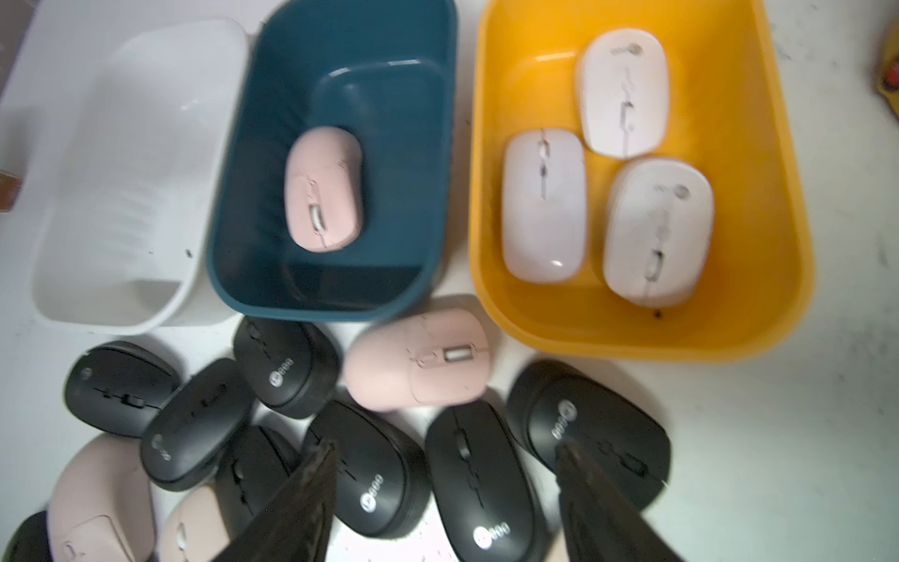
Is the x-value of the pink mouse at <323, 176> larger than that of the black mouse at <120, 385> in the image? Yes
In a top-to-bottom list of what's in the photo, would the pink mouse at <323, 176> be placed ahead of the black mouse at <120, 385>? Yes
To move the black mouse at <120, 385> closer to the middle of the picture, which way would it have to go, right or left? Right
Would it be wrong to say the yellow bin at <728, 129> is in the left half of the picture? Yes
